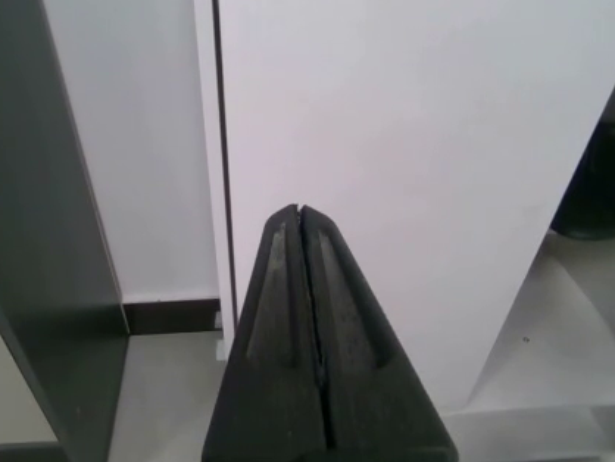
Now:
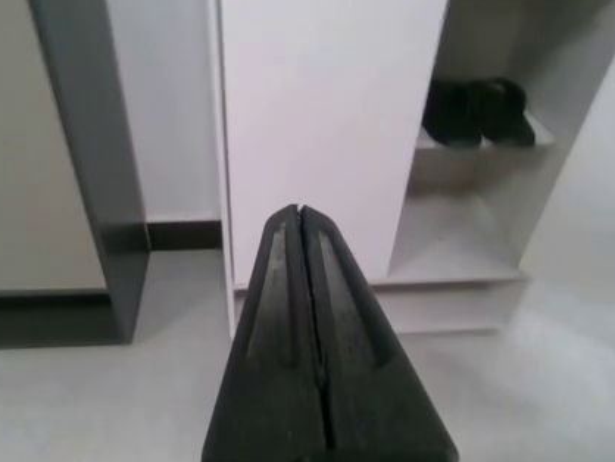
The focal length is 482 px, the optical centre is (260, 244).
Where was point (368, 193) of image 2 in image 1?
[455, 316]
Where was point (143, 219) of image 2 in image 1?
[118, 300]
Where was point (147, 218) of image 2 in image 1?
[124, 298]
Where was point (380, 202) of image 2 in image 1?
[471, 326]
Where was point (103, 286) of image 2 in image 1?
[56, 436]
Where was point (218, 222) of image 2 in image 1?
[217, 299]
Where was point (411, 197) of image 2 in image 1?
hidden
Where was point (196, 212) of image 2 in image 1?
[190, 290]
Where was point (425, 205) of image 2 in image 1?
hidden
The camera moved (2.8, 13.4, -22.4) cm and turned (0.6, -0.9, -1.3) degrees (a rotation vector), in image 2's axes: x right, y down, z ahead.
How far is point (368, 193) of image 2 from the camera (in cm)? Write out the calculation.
Match in image 1: (455, 316)
Lens distortion: small
Corrected for the turn = (455, 316) rotated by (-0.6, 0.9, 1.3) degrees = (462, 326)
Parallax in y = 326 - 193 = 133 px
Pixels from centre = 326 - 244 = 82 px
Depth = (focal length * move down - pixels from centre * move ahead) / parallax = (482 * 13.4 - 82 * (-22.4)) / 133 = (6458.8 - (-1836.8)) / 133 = 8295.6 / 133 = 62.4 cm
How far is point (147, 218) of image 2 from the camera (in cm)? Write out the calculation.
Match in image 1: (124, 298)
Lens distortion: small
Corrected for the turn = (124, 298) rotated by (-0.6, 0.9, 1.3) degrees = (131, 300)
Parallax in y = 300 - 218 = 82 px
Pixels from centre = 300 - 244 = 56 px
Depth = (focal length * move down - pixels from centre * move ahead) / parallax = (482 * 13.4 - 56 * (-22.4)) / 82 = (6458.8 - (-1254.4)) / 82 = 7713.2 / 82 = 94.1 cm
